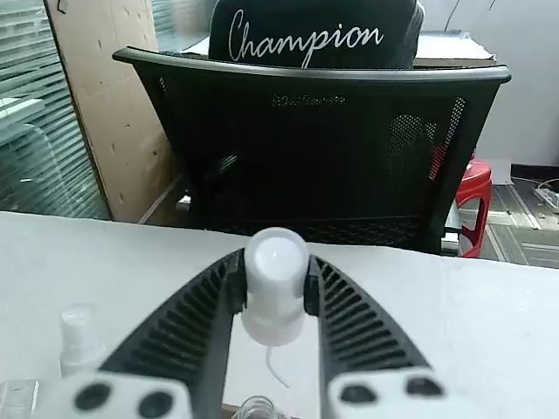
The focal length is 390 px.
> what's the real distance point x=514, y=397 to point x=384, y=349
Roughly 33.5 cm.
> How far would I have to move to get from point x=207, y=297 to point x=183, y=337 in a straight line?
Best guess: 1.7 cm.
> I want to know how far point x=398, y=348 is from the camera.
Roughly 8.9 cm.
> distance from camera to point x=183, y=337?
Somewhere near 9.4 cm.
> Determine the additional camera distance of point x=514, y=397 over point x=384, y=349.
Just about 25.3 cm.
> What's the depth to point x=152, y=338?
Roughly 9.2 cm from the viewpoint.
